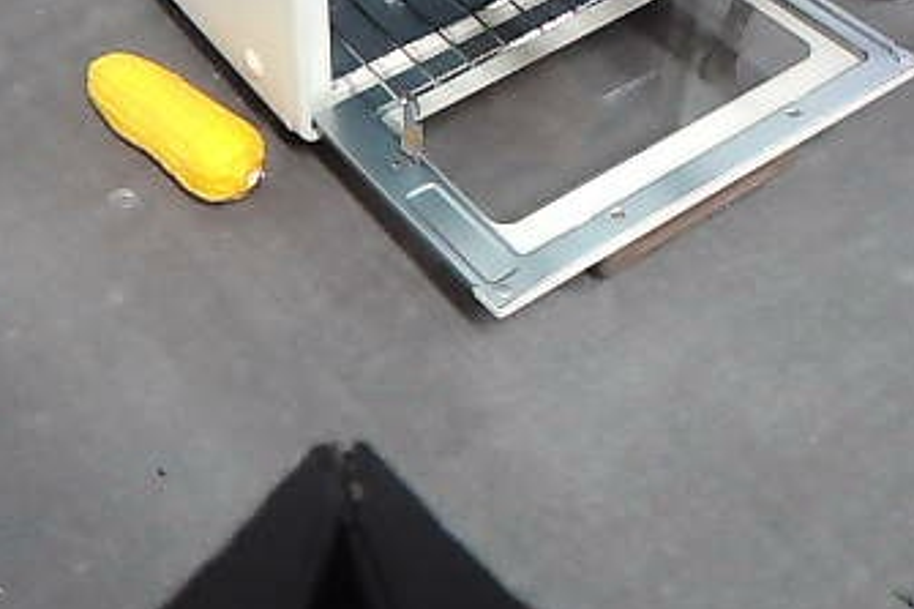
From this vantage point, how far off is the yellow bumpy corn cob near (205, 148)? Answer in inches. 25.4 inches
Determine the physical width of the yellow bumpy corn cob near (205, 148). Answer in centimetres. 4.4 centimetres
